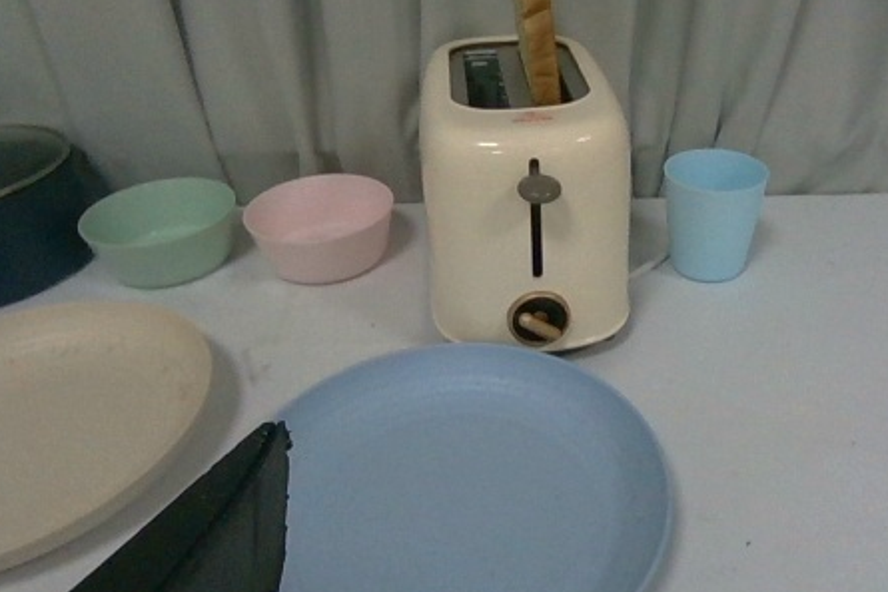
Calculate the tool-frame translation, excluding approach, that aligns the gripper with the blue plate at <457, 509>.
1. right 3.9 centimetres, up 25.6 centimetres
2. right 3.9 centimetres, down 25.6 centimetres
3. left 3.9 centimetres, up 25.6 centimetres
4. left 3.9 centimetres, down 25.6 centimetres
4.
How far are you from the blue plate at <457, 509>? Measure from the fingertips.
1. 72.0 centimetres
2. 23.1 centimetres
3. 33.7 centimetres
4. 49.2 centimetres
3.
